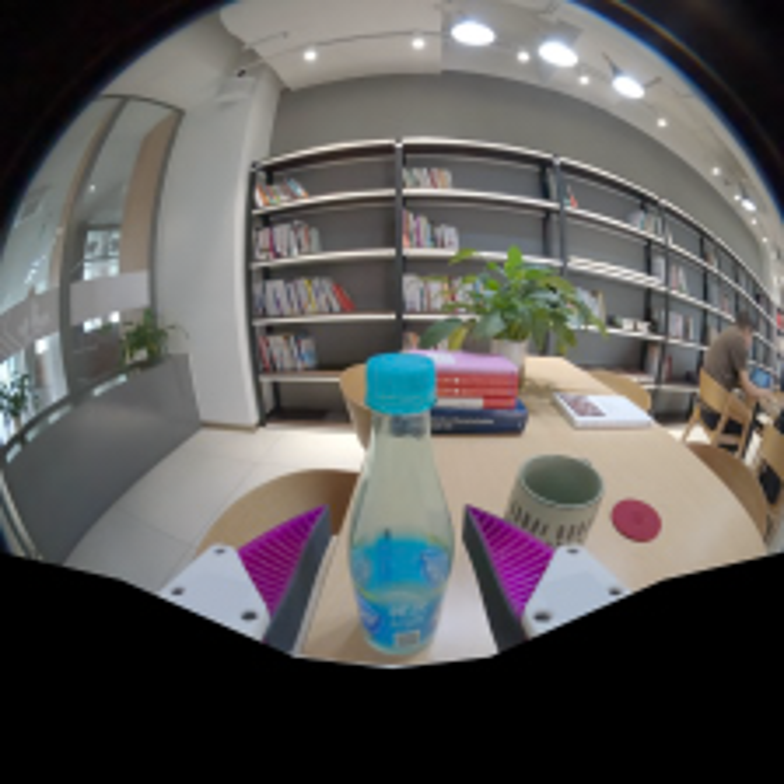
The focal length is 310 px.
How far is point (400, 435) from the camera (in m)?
0.13
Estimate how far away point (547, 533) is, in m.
0.23
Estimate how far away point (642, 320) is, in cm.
191.5
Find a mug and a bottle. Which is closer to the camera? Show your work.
Mug: pixel (544, 509), depth ~ 23.1 cm
Bottle: pixel (400, 537), depth ~ 13.6 cm
Comparison: 13.6 < 23.1
Answer: bottle
